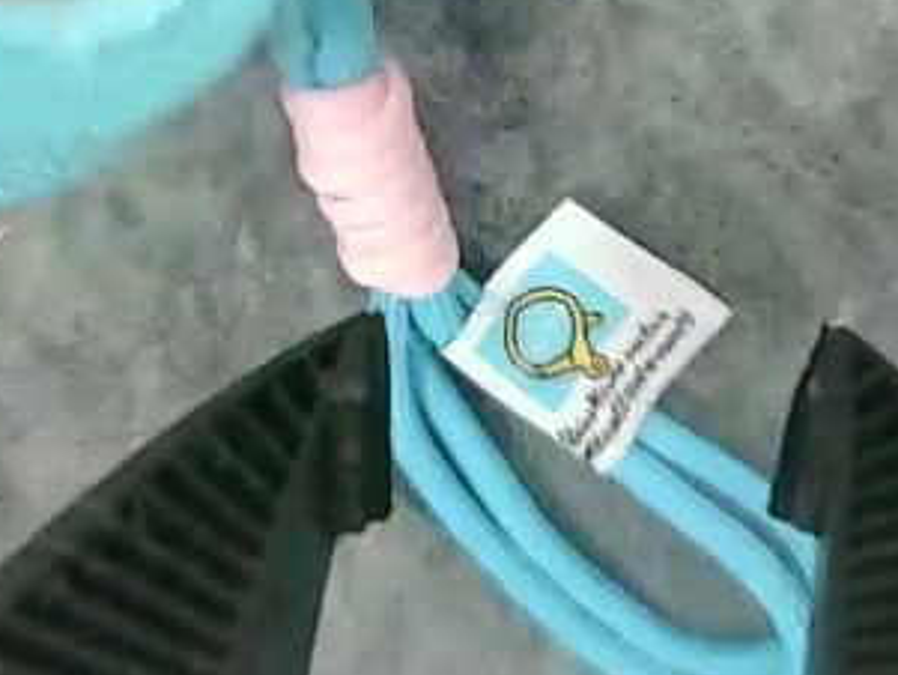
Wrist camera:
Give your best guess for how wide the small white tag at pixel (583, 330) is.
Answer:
About 2.9 centimetres
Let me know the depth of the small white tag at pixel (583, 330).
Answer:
About 18.7 centimetres
